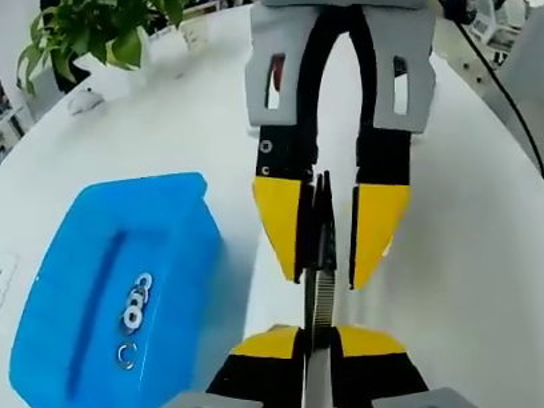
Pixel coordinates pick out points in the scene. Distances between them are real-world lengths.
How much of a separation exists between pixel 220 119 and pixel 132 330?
0.249 meters

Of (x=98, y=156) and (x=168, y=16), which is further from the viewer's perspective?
(x=168, y=16)

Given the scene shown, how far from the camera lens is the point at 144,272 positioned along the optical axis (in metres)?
0.188

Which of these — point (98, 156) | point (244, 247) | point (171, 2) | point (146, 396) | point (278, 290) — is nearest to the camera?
point (146, 396)

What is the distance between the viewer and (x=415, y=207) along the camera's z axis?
180mm

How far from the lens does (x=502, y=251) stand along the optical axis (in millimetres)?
137

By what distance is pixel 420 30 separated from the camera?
0.093 m

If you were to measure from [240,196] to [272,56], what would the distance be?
128mm

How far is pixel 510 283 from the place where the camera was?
0.398ft

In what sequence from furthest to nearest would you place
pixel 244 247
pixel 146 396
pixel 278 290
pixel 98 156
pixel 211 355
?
pixel 98 156
pixel 244 247
pixel 278 290
pixel 211 355
pixel 146 396

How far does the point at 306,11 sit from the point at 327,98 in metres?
0.216

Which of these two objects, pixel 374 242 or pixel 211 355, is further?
pixel 211 355

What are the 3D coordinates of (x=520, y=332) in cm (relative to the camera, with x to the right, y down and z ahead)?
(13.7, 7.6, 9.9)

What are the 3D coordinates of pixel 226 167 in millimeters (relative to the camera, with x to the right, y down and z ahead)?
(-43, -33, 255)

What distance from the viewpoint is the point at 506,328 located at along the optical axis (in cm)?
10.5

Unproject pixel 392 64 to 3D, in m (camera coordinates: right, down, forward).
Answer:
(0.049, -0.059, 0.099)

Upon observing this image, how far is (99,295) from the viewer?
180mm

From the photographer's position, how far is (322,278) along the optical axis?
116 mm

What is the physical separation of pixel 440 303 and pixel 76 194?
0.383 meters

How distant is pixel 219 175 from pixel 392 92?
0.584 ft

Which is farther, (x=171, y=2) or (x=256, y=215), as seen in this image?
(x=171, y=2)

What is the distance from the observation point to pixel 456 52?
2200mm

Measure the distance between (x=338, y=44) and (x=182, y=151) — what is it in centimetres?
37.2
